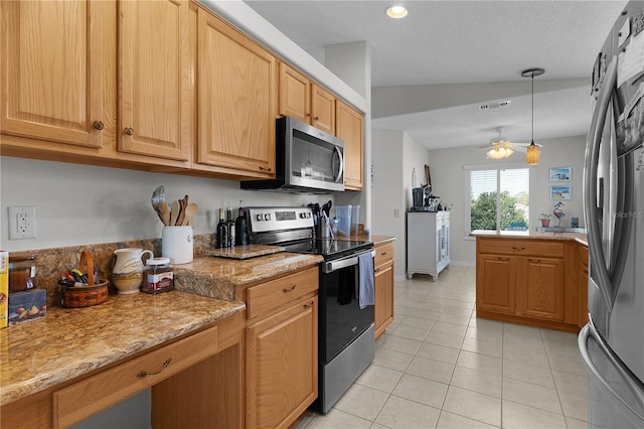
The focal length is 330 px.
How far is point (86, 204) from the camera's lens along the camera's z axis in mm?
1459

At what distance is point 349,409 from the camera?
2.02 meters

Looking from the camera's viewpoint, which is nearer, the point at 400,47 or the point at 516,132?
the point at 400,47

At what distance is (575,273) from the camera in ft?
10.3

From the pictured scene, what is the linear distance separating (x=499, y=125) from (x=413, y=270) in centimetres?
272

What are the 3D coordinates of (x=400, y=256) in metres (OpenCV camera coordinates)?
(1.33, 0.71, 5.64)

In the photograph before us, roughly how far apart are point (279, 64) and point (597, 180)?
1802mm

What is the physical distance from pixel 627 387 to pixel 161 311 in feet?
4.80

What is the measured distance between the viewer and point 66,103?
3.64ft

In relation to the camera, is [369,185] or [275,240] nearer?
[275,240]

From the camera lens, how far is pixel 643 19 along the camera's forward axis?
0.91m

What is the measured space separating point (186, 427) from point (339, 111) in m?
2.46

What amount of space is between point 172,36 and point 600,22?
10.5 ft

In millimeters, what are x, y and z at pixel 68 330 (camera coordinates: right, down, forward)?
(-779, 358, 1028)

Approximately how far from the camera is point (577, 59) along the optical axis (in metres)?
3.31

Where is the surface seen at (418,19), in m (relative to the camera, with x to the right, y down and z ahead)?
(0.79, -1.60, 2.74)

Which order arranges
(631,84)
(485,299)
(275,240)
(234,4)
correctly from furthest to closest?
(485,299) → (275,240) → (234,4) → (631,84)

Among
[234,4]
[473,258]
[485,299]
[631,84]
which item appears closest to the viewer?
[631,84]

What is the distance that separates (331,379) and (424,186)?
436cm

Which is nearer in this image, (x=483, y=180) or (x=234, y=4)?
(x=234, y=4)

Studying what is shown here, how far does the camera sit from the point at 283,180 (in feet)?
7.06

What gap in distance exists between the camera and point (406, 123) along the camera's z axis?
505cm

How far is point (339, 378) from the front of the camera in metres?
2.09
